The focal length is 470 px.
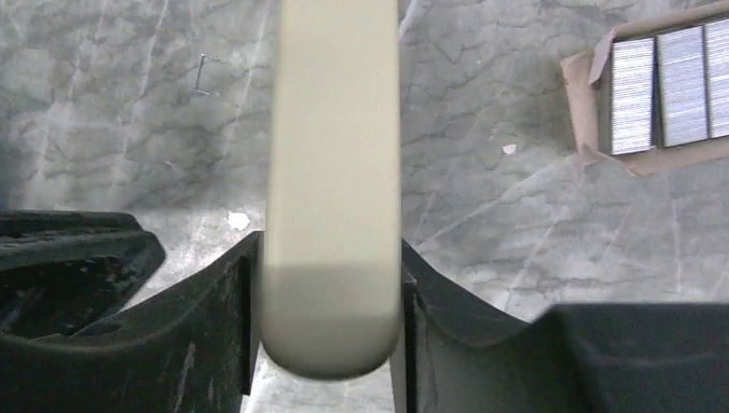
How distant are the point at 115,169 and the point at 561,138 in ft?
0.512

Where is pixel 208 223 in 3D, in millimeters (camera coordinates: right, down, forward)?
(-58, 6, 170)

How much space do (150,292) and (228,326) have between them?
0.090m

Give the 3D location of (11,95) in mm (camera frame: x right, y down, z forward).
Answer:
(-126, -40, 158)

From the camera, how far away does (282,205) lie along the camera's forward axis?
0.320 feet

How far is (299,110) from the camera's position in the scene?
0.101m

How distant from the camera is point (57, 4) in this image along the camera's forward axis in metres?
0.149

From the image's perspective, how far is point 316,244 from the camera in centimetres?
9.5

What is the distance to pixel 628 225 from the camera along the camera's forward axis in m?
0.165

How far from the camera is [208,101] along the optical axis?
0.514ft

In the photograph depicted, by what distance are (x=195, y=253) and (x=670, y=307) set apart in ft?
0.537

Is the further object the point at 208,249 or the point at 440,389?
the point at 208,249

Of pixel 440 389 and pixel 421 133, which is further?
pixel 421 133

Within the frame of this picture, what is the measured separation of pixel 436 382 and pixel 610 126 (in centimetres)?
11.1

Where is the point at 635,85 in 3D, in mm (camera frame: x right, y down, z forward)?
(83, -37, 144)

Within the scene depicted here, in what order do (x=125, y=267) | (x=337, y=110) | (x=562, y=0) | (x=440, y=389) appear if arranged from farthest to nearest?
(x=562, y=0) > (x=125, y=267) > (x=337, y=110) > (x=440, y=389)

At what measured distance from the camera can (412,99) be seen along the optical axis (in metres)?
0.154

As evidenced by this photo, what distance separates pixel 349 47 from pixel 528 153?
0.081 m

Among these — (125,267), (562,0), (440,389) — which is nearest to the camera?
(440,389)

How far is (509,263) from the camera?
171 mm

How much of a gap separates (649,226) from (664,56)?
0.057m

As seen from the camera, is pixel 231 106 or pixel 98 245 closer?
pixel 98 245

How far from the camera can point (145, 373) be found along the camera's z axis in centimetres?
6.4
